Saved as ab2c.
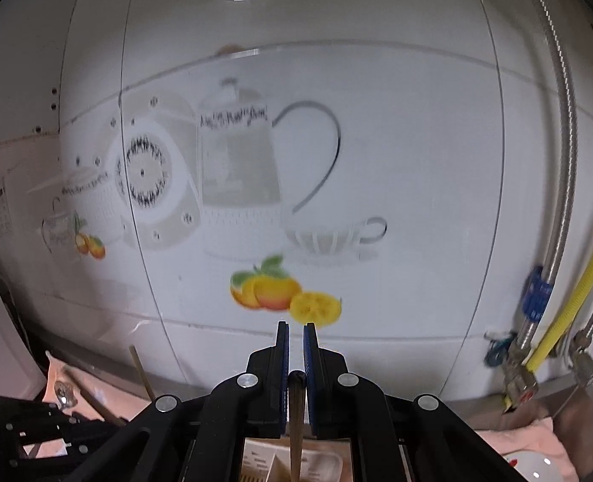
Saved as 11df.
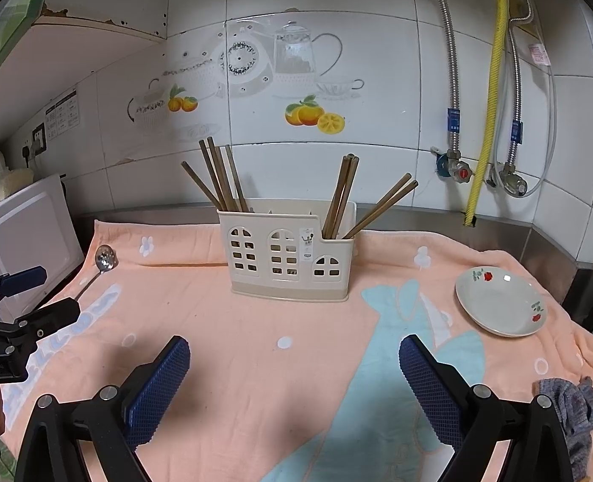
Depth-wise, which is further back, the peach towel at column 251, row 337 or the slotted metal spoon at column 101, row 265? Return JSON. {"result": "slotted metal spoon"}
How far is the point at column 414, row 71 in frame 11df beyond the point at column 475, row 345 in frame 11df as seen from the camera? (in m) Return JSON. {"result_m": 0.054}
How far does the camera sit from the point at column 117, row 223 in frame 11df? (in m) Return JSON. {"result_m": 0.505}
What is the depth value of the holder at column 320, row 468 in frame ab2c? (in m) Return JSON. {"result_m": 0.190}
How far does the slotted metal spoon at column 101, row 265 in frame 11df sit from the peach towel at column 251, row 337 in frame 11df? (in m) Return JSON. {"result_m": 0.427}
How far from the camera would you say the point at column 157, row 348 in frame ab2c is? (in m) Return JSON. {"result_m": 0.280}
